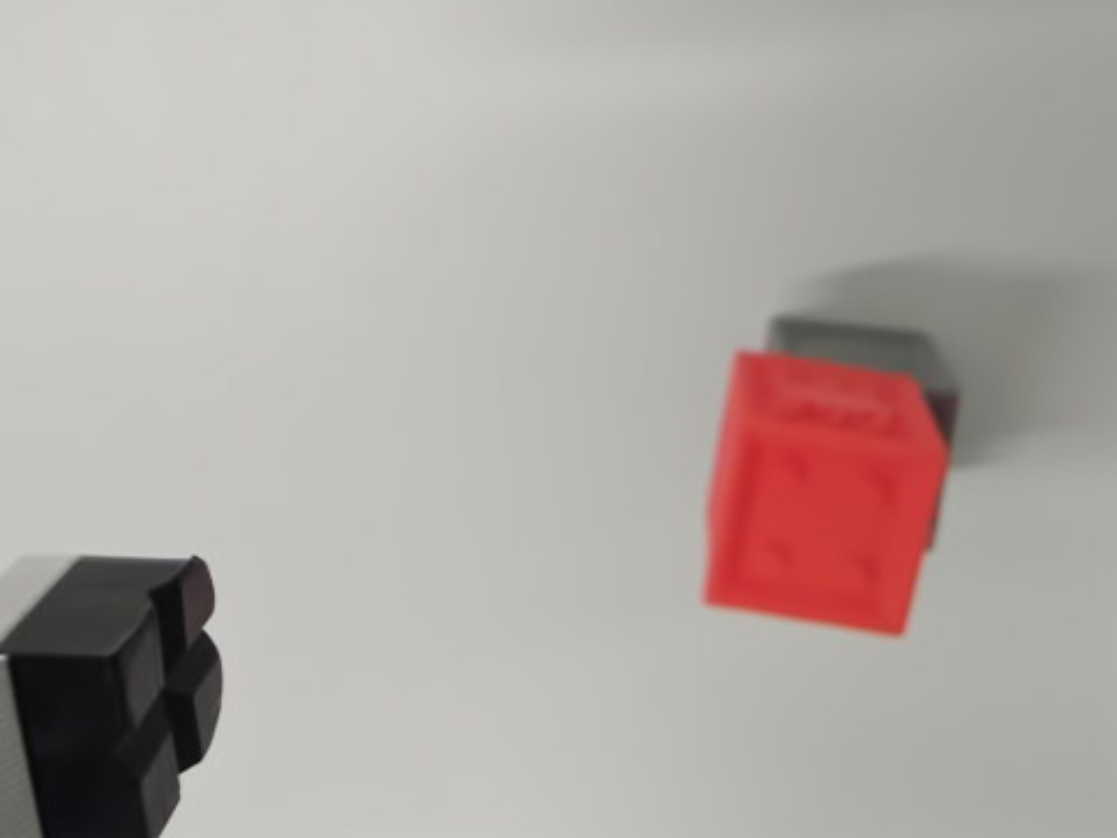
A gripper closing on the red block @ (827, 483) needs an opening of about 0.057 m.
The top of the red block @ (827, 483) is 0.106 m above the table.
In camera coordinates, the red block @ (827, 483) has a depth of 0.301 m.
